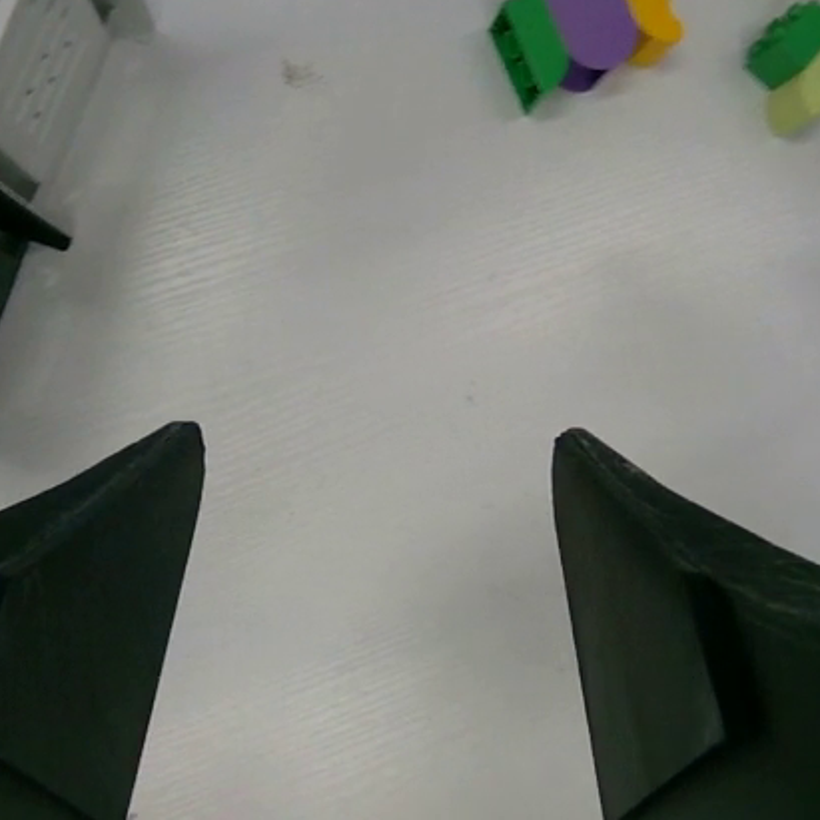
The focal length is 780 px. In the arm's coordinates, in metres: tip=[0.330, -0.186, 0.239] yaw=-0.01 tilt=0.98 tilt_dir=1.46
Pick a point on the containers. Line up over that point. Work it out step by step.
Containers: at (30, 40)
Going straight down, the gripper lands at: (323, 432)
Error right in the image ≈ -0.108 m
Error up in the image ≈ 0.139 m
Image right, in the arm's axes = (cos(yaw), sin(yaw)) = (cos(-0.01), sin(-0.01)) = (1.000, -0.010)
Image up, in the arm's axes = (-sin(yaw), cos(yaw)) = (0.010, 1.000)
Move = error right × image right + error up × image up = -0.108 × (1.000, -0.010) + 0.139 × (0.010, 1.000) = (-0.107, 0.140) m
New position = tip + move = (0.330, -0.186) + (-0.107, 0.140) = (0.223, -0.046) m
Length of the move = √((-0.107)² + 0.140²) = 0.176 m
Lined up to begin with (within 0.02 m)? 0.176 ≥ 0.02, so no
